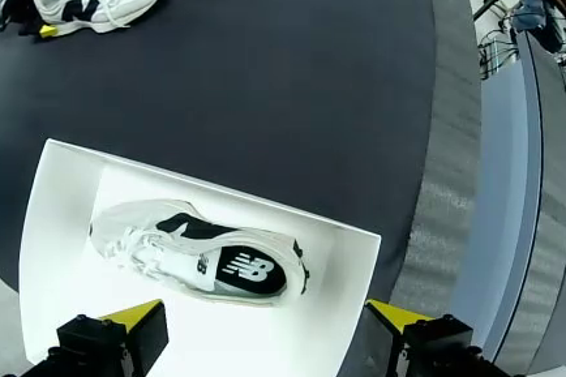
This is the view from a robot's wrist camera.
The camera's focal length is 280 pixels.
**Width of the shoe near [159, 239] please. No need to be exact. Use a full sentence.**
To grasp the shoe near [159, 239], the gripper must open about 8 cm.

